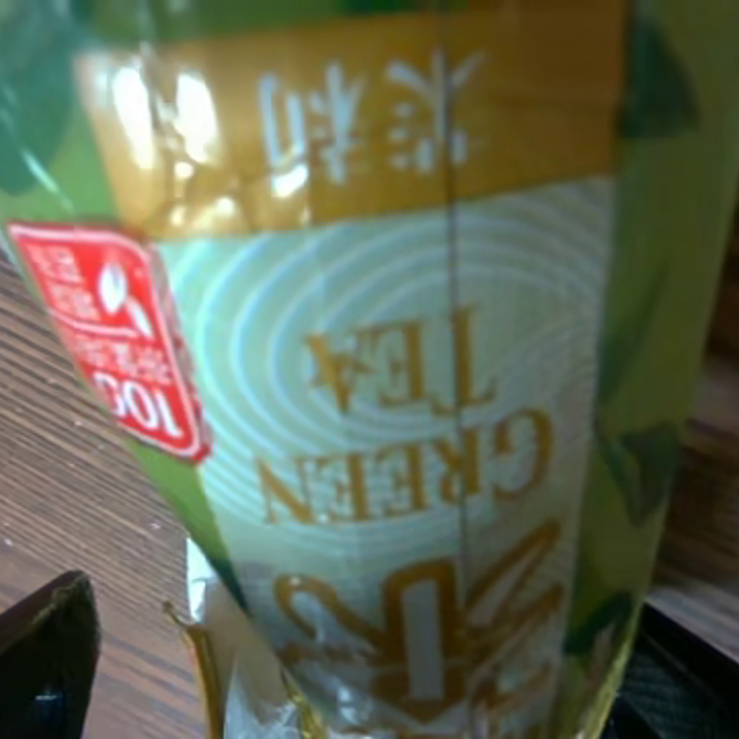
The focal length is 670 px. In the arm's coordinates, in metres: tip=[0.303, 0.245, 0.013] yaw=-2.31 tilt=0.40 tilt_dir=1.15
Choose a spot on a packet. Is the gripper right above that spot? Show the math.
Packet: pixel (358, 208)
Spot straight below the gripper: (377, 515)
Offset right in the image ≈ 0.011 m (measured in the arm's xy plane; from this camera angle, the point appears left of the landing spot)
Offset up in the image ≈ 0.067 m
Image right, in the arm's axes = (cos(yaw), sin(yaw)) = (cos(-2.31), sin(-2.31)) = (-0.674, -0.739)
Image up, in the arm's axes = (-sin(yaw), cos(yaw)) = (0.739, -0.674)
Move = offset right * image right + offset up * image up = 0.011 * (-0.674, -0.739) + 0.067 * (0.739, -0.674) = (0.042, -0.053) m
New position = tip + move = (0.303, 0.245) + (0.042, -0.053) = (0.345, 0.192) m
Distance to move = sqrt(0.042^2 + (-0.053)^2) = 0.068 m
Lined up (within 0.02 m)? 0.068 >= 0.02, so no
